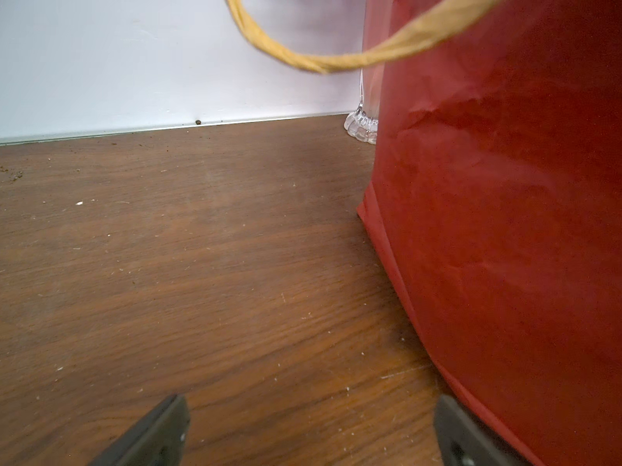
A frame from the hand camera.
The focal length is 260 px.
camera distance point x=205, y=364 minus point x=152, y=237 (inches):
-2.7
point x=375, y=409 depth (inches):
6.8
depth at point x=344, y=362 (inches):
7.6
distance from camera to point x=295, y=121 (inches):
16.9
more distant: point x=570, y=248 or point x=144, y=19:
point x=144, y=19
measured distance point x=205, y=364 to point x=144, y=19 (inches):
15.4
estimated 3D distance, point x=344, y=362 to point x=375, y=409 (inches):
1.4
